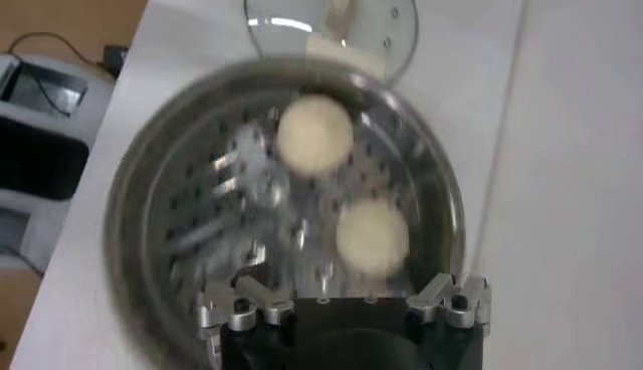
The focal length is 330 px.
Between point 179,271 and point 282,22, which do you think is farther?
point 282,22

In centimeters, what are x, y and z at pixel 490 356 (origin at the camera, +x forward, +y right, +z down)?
(51.9, 26.4, 26.1)

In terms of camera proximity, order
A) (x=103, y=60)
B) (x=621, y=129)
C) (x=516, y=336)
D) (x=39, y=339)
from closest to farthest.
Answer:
(x=39, y=339) < (x=516, y=336) < (x=621, y=129) < (x=103, y=60)

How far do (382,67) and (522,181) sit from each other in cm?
38.5

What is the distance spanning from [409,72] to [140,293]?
0.486m

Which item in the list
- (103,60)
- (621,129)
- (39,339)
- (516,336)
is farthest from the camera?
(103,60)

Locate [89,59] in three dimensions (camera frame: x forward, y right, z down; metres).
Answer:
(1.108, -0.793, -0.445)

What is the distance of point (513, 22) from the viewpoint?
0.593 metres

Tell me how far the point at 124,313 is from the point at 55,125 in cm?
86.5

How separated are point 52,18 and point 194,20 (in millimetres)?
1000

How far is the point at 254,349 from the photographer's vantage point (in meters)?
0.133

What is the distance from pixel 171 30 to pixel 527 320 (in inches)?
28.27

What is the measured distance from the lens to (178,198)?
318 mm

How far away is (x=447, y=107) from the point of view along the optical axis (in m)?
0.553

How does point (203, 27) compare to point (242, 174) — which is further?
point (203, 27)

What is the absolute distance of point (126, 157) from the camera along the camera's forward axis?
0.817 feet

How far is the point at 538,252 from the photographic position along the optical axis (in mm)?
556

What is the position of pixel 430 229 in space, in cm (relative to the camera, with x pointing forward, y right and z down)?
(32.5, 10.5, 3.8)

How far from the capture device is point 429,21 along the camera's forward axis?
21.95 inches

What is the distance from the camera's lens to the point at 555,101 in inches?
23.34

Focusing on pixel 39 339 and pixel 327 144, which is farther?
pixel 39 339

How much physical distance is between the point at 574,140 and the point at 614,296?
0.282 metres

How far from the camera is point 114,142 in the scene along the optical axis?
0.451 meters
